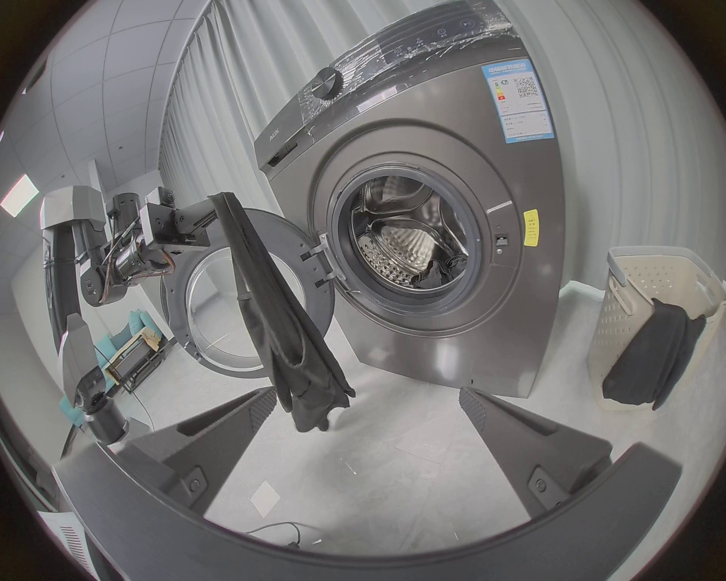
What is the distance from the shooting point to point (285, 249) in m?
0.438

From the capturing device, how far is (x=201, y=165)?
1.474 m

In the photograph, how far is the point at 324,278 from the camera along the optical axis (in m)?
0.499

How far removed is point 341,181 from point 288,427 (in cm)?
80.0

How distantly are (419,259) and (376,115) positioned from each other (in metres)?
0.517

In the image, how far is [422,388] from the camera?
23.26 inches

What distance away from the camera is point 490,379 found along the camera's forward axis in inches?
16.84

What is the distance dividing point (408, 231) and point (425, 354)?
418mm

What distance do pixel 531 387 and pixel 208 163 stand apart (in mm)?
2617

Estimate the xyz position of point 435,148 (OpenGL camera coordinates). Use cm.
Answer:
(10.7, 21.2, -24.4)

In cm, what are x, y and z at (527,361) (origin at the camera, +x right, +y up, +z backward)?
(36.0, -15.5, -33.9)

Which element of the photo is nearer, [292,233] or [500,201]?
[500,201]

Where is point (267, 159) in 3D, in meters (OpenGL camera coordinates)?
(-0.236, 0.323, -0.397)

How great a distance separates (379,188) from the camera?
0.644m

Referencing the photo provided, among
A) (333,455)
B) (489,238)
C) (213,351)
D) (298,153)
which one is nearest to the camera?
(489,238)

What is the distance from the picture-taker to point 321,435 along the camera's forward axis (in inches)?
21.70

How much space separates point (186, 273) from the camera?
0.370m

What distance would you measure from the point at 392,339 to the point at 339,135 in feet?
1.666

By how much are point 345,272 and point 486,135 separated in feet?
1.341

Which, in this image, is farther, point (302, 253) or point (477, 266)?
point (302, 253)

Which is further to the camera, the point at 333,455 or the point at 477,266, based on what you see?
the point at 333,455

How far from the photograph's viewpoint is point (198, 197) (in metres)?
1.839

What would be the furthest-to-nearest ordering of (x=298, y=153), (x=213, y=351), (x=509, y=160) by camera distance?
(x=213, y=351)
(x=298, y=153)
(x=509, y=160)
